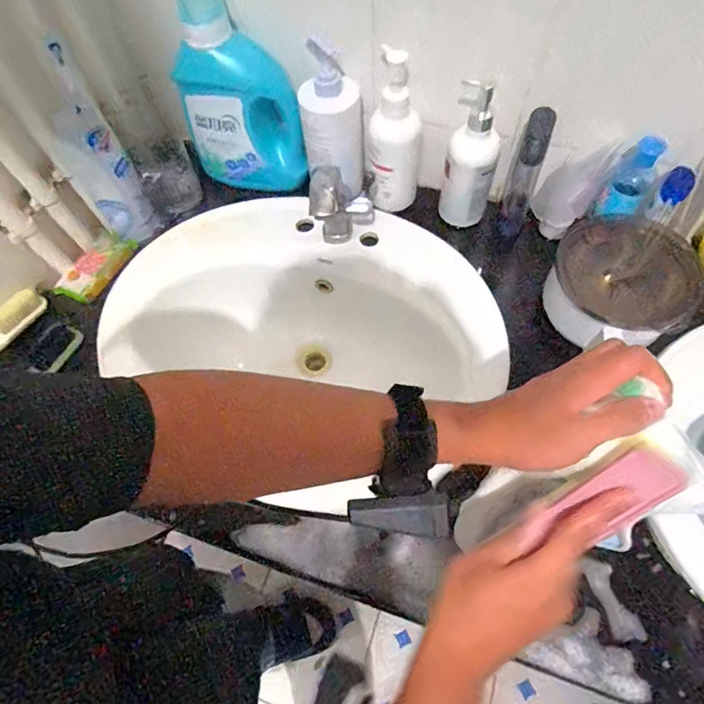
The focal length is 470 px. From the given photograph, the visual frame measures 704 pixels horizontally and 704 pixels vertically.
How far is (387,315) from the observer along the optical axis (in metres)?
0.685

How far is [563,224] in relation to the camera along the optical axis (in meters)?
0.635

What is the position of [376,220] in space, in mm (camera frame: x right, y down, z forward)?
(36, -190, 676)

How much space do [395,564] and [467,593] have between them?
196 mm

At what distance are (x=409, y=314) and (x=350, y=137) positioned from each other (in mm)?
265

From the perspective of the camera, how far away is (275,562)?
51.0 cm

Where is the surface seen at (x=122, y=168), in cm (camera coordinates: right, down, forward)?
(-31.7, -25.3, 64.3)

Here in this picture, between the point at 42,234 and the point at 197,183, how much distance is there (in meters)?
0.225

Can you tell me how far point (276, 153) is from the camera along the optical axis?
0.694m

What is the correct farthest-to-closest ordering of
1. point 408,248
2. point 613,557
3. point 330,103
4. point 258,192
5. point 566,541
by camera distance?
1. point 258,192
2. point 408,248
3. point 330,103
4. point 613,557
5. point 566,541

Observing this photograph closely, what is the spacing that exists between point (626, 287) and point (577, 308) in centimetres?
6.0

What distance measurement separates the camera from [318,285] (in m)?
0.702

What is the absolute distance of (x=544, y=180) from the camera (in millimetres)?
627

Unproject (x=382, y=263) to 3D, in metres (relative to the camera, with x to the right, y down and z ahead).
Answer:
(0.045, -0.128, 0.676)

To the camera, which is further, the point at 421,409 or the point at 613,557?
the point at 613,557

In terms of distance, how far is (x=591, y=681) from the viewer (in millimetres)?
445

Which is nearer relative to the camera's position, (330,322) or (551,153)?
(551,153)

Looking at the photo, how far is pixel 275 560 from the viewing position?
51.1cm

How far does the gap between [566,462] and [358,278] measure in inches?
17.42

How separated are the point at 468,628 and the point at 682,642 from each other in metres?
0.306

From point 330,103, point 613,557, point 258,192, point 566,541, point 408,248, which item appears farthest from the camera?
point 258,192

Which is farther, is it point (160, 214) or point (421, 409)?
point (160, 214)

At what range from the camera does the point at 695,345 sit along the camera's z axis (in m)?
0.563
